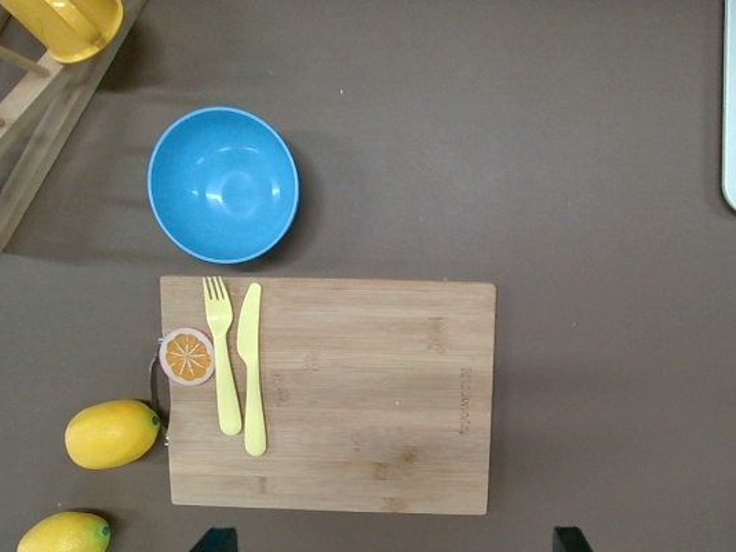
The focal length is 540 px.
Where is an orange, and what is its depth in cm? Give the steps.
Position in the image: (185, 351)
Edge pixels: (184, 384), (188, 328)
Span in the image = sqrt((188 - 184)**2 + (384 - 328)**2) = 56 px
Actual span ~ 5.6 cm
Distance = focal length * actual span / span in the image = 540 * 5.6 / 56 = 54.0 cm
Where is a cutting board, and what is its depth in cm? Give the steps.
Position in the image: (378, 366)
Edge pixels: (170, 388), (491, 399)
Span in the image = sqrt((491 - 170)**2 + (399 - 388)**2) = 321 px
Actual span ~ 32.3 cm
Distance = focal length * actual span / span in the image = 540 * 32.3 / 321 = 54.3 cm
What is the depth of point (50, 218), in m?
0.528
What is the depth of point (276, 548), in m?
0.570
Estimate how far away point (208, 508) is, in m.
0.566
